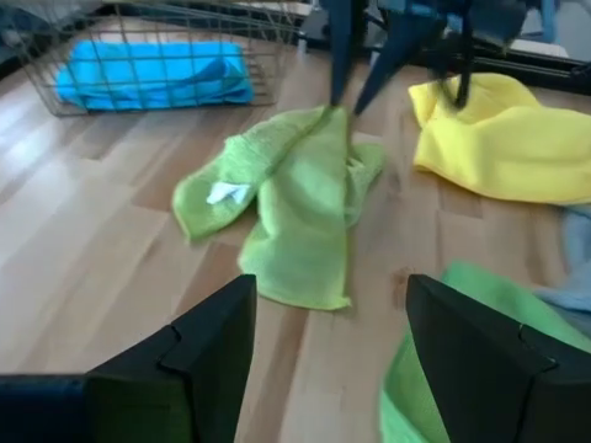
Q: How much should the hand move up or down, in its own frame, to line up with the cloth at pixel (120, 75) (centimeters)? Roughly is fine. Don't use digits.
A: up: six centimetres
Q: Determine if the end effector, advanced 50 centimetres along its pointing direction, would still be short of the cloth at pixel (120, 75). (Y/N)
A: N
Q: For alignment with the cloth at pixel (120, 75), would you move the gripper left or right?
A: left
Q: The lime green towel at pixel (292, 161), relative to the gripper: left side or right side?
A: left
Q: Robot self-check: advance 39 centimetres in gripper direction; still short of the lime green towel at pixel (292, 161)? (Y/N)
A: N
